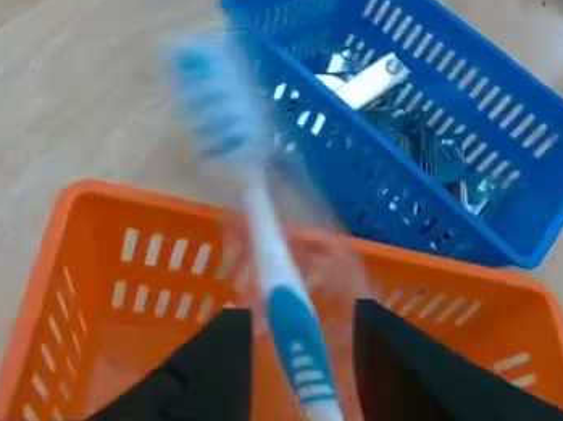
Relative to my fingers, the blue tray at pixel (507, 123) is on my right.
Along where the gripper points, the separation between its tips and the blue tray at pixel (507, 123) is 161 mm.
